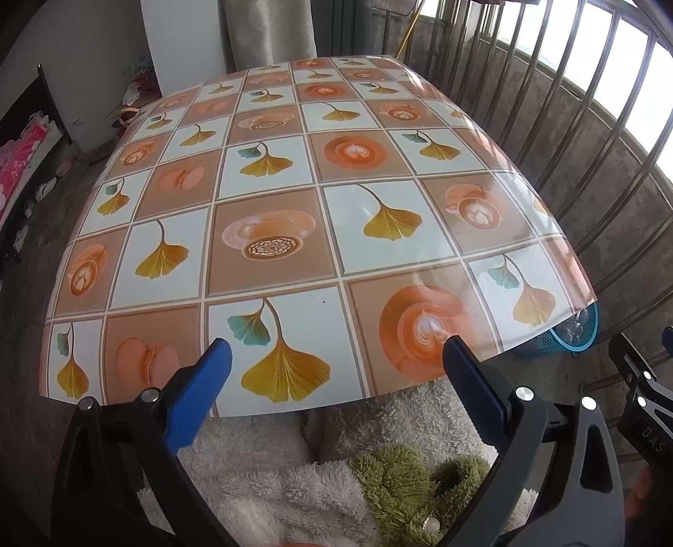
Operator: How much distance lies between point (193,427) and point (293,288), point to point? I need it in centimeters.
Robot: 11.7cm.
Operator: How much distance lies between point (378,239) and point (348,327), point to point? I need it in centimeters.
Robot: 7.5cm.
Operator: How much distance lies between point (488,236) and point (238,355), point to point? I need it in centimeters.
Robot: 21.9cm.
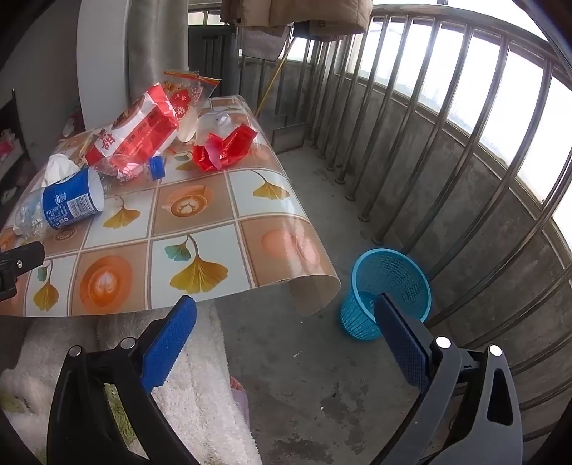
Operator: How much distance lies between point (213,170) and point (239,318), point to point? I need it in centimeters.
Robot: 49.3cm.
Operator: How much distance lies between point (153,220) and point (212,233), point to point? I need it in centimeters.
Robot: 7.9cm.
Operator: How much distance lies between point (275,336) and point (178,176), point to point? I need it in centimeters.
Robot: 52.4cm.
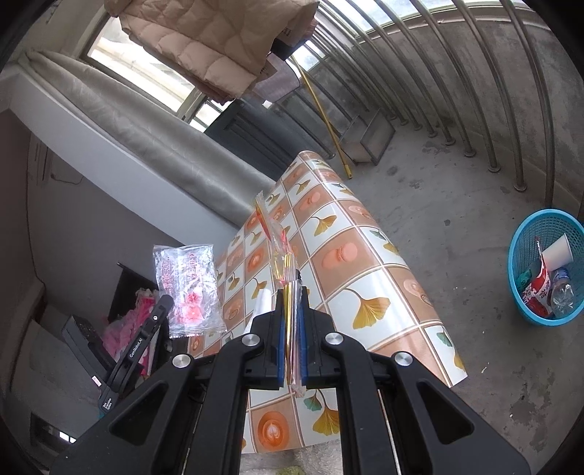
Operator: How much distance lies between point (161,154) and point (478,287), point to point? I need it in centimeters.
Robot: 132.8cm.
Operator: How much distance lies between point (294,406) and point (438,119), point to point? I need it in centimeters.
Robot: 114.7cm.
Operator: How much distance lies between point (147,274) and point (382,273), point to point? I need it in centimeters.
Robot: 257.0cm.
